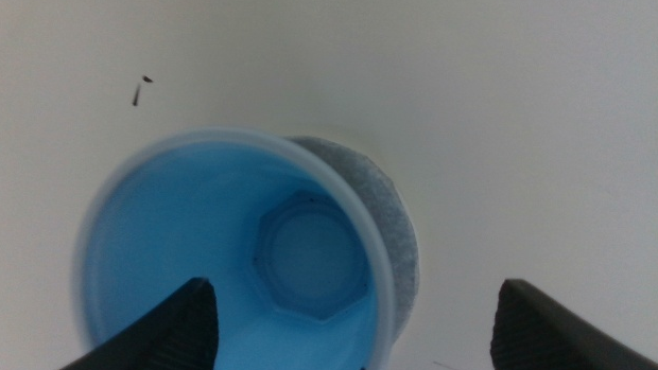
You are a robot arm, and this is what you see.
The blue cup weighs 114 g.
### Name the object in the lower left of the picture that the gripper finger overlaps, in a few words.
A blue cup

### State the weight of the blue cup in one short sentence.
The blue cup weighs 114 g.

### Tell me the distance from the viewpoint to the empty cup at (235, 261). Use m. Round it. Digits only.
0.17

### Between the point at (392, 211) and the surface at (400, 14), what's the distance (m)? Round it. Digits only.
0.06

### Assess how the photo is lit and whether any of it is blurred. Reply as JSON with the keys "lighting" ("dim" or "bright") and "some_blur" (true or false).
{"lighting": "dim", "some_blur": true}

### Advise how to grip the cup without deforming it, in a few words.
Grip the sides gently

